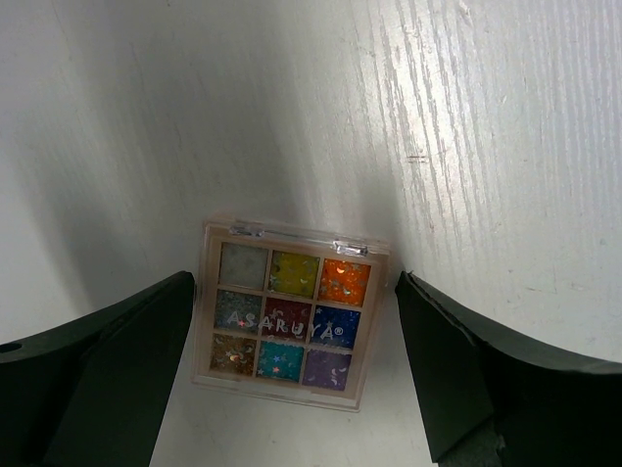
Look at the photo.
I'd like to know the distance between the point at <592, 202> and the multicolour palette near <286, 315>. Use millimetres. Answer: Roughly 121 millimetres in a straight line.
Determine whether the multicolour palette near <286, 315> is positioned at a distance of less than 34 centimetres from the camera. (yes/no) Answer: Yes.
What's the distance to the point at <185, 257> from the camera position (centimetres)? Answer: I'd say 15.0 centimetres.
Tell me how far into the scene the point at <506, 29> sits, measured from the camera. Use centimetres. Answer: About 12.5 centimetres from the camera.
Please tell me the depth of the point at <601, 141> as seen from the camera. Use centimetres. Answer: Its depth is about 13.3 centimetres.
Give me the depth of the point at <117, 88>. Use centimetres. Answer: About 13.4 centimetres from the camera.
